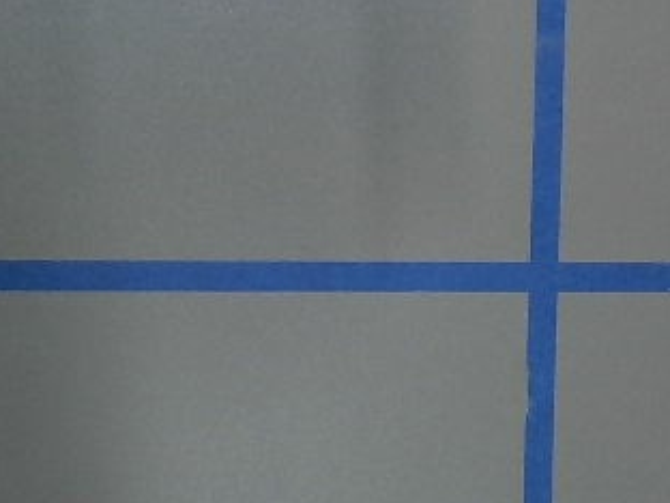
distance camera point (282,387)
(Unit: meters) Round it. Approximately 0.33 m.
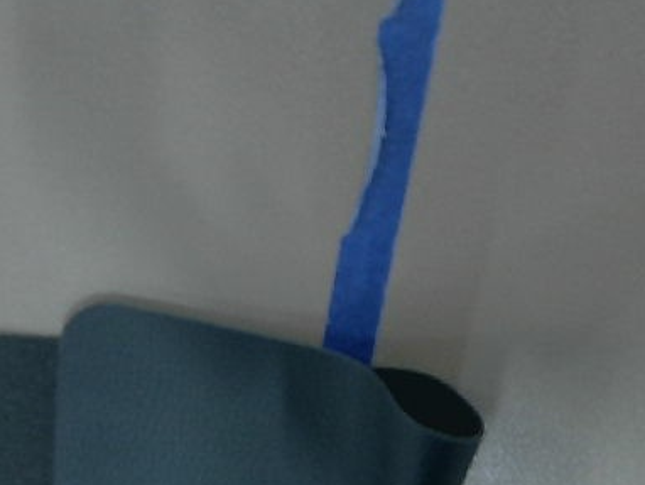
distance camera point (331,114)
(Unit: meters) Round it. Approximately 0.14 m.
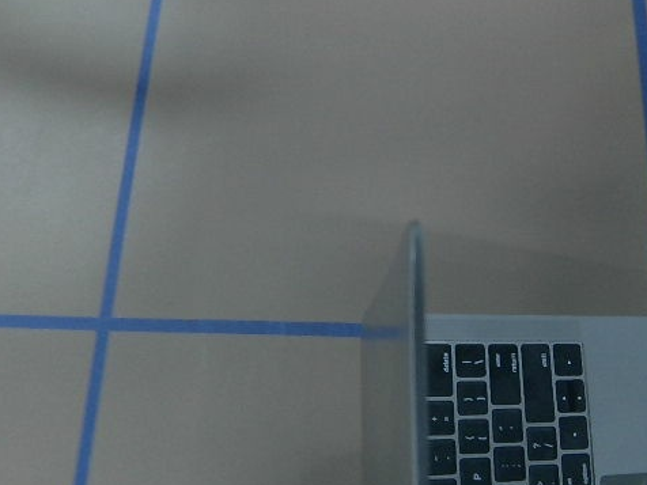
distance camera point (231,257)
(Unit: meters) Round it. Approximately 0.47 m.
